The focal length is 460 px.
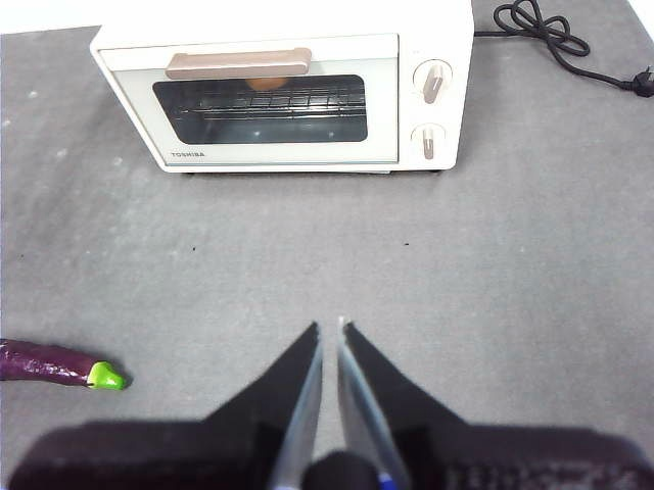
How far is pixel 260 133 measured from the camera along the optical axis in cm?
52.6

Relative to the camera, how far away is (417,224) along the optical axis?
1.746ft

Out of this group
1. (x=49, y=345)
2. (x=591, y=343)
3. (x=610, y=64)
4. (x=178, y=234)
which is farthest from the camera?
(x=610, y=64)

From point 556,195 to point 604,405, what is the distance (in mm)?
239

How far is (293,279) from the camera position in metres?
0.504

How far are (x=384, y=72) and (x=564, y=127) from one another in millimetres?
294

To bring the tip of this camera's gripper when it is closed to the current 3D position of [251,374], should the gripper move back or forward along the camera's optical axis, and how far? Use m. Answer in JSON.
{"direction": "forward", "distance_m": 0.315}

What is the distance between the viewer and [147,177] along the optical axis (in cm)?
61.3

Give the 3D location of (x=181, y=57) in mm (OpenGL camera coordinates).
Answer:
(-144, 175, -434)

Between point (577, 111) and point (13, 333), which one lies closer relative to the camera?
point (13, 333)

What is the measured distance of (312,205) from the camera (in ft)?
1.842

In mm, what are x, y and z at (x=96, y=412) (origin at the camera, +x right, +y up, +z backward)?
(-227, -162, -441)

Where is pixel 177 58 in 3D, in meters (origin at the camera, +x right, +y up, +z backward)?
(-0.148, 0.174, -0.434)

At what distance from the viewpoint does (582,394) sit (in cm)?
41.0

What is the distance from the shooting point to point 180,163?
0.572 m

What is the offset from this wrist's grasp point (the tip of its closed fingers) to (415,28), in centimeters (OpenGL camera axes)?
(6.9, 21.1, -26.2)

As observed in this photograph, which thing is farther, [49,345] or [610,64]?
[610,64]

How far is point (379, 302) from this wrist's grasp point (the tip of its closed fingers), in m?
0.351

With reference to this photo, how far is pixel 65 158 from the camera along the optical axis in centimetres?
64.7

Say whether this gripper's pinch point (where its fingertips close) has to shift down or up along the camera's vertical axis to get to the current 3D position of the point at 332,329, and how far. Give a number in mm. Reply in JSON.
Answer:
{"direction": "down", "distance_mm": 61}

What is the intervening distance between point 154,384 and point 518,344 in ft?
1.160

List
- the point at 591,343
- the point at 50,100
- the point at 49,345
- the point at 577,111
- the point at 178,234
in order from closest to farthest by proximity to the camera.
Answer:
the point at 591,343
the point at 49,345
the point at 178,234
the point at 577,111
the point at 50,100

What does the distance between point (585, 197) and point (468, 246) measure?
0.152 metres

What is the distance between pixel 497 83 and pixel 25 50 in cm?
81.0

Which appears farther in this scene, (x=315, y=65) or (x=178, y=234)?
(x=178, y=234)

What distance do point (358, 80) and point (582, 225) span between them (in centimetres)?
29.3

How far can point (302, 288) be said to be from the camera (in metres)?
0.497
